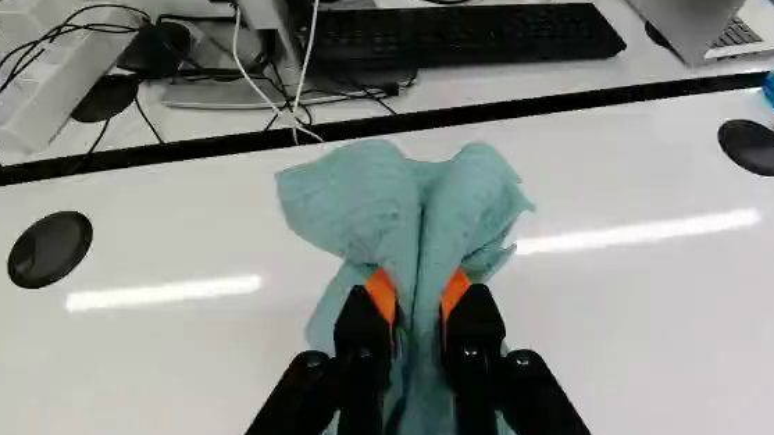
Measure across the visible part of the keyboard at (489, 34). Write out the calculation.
Physical span ≈ 42.1 cm
Endpoints: (315, 42), (613, 30)
Span in pixels = √((613 − 315)² + (42 − 30)²) = 298 px
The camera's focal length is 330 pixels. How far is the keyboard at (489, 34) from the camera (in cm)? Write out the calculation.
Depth = focal length × physical span / span in pixels = 330 × 42.1 / 298 = 46.6 cm
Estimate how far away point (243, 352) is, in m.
0.296
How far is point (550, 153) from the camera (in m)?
0.403
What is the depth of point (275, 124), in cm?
41.7
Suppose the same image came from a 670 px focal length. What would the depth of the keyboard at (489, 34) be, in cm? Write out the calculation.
Depth = focal length × physical span / span in pixels = 670 × 42.1 / 298 = 94.7 cm
